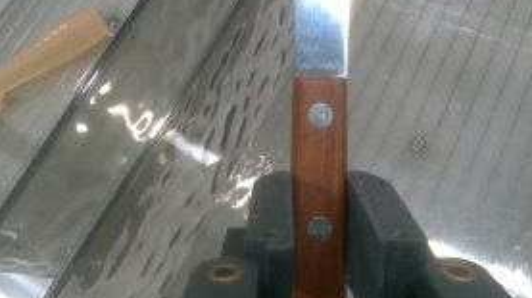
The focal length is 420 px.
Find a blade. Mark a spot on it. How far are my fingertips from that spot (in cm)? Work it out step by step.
Where the fingertips would meet: pixel (314, 201), depth ≈ 11.2 cm
Blade: pixel (314, 8), depth ≈ 8.7 cm
Forward = object depth − fingertip depth = 8.7 − 11.2 = -2.5 cm
Right of the fingertips ≈ -0.2 cm
Down from the fingertips ≈ -4.2 cm
Total distance = √(forward² + right² + down²) = √((-2.5)² + (-0.2)² + (-4.2)²) = 4.9 cm
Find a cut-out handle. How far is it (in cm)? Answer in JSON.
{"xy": [83, 29], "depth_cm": 22.4}
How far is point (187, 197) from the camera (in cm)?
16.7
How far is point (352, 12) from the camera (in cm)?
22.5
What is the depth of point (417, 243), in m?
0.070
